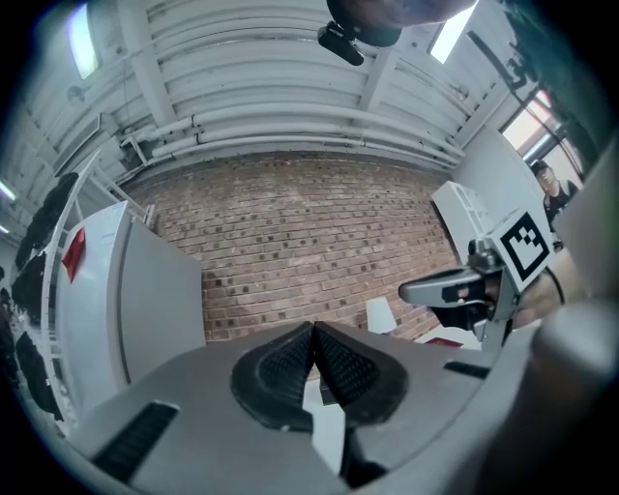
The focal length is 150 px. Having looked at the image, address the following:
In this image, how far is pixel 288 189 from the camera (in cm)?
104.2

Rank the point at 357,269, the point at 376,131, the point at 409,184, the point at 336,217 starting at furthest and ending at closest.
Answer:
the point at 409,184 > the point at 376,131 > the point at 336,217 > the point at 357,269

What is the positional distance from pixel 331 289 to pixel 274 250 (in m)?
0.414

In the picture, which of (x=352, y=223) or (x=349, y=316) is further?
(x=352, y=223)

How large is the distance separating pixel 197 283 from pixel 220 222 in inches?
16.95

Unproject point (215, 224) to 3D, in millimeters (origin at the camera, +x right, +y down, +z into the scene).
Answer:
(-643, -158, 863)

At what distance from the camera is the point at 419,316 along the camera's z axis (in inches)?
33.00

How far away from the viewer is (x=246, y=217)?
0.915m

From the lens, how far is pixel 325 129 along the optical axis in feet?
3.408

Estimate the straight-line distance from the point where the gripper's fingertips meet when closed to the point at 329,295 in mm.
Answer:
750

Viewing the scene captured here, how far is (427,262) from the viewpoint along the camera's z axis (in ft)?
3.308

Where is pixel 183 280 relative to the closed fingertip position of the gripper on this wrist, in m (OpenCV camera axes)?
(-0.575, 0.091, 0.403)

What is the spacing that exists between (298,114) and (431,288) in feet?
4.542

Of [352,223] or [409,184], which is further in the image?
[409,184]

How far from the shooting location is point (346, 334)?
0.089 metres

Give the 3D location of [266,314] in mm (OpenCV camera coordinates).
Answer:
(-244, 364, 733)

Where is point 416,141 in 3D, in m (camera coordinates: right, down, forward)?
(1.226, -1.248, 1.244)

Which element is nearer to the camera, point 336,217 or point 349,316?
point 349,316

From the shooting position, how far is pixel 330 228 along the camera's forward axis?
975 millimetres

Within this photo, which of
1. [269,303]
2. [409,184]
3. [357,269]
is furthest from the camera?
[409,184]

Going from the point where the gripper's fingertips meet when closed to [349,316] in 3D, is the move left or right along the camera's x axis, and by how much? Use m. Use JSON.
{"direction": "right", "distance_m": 0.217}

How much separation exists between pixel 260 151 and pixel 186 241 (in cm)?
100.6

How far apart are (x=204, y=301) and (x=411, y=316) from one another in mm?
1324

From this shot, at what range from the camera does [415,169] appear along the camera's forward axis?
4.912ft

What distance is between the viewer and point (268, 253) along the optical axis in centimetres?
85.3

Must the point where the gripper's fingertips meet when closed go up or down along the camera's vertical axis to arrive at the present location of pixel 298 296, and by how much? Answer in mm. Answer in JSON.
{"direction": "down", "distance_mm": 219}

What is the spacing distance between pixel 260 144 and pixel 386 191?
48.73 inches
